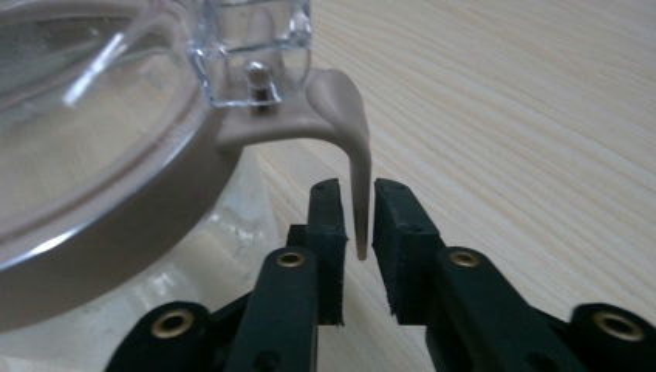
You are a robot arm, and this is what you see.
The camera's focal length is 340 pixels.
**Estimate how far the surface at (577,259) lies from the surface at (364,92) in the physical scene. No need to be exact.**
Best guess: 13cm.

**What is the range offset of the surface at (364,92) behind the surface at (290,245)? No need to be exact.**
12cm.

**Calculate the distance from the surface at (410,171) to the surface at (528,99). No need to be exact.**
They're about 9cm apart.

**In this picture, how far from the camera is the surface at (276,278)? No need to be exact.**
Maybe 6cm.

